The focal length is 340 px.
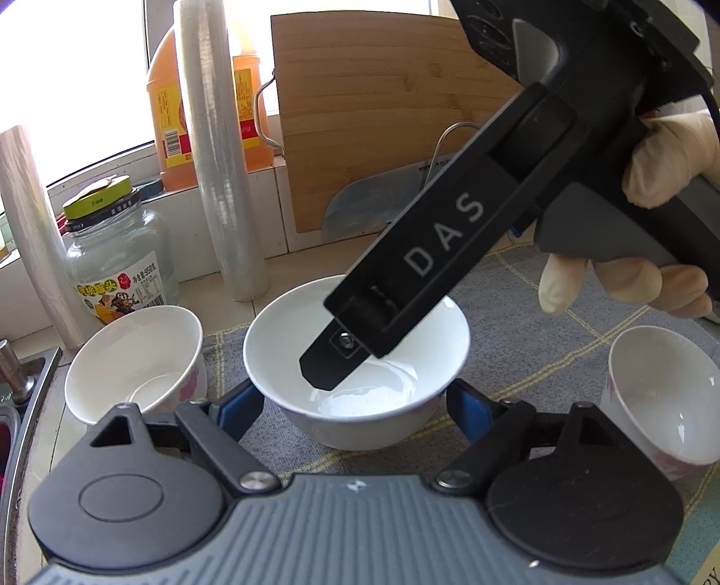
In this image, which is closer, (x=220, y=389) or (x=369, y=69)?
(x=220, y=389)

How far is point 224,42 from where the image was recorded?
0.203 metres

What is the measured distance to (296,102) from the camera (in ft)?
0.933

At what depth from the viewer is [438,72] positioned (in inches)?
12.04

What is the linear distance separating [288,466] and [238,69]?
0.374 m

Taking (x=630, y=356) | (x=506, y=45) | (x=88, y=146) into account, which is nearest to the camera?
(x=506, y=45)

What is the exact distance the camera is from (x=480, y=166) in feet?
0.201

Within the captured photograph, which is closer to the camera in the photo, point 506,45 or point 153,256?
point 506,45

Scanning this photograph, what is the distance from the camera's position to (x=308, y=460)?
176 millimetres

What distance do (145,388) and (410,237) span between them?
240 mm

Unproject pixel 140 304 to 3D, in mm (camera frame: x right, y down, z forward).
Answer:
(-195, 2, 259)

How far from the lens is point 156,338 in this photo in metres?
0.224

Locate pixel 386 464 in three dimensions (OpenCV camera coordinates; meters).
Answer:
(0.017, 0.090, 0.172)

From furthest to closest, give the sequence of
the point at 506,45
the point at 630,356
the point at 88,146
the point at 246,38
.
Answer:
the point at 88,146
the point at 246,38
the point at 630,356
the point at 506,45

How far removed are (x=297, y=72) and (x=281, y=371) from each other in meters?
0.292

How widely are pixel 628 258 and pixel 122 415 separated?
0.606ft

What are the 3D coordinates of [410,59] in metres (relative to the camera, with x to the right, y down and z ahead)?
(0.060, -0.269, 0.297)

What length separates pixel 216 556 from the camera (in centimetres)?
3.8

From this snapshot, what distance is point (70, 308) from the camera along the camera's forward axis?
0.854ft

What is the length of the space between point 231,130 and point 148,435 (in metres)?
0.258

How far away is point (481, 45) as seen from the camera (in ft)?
0.376

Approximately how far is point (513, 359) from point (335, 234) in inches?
7.73
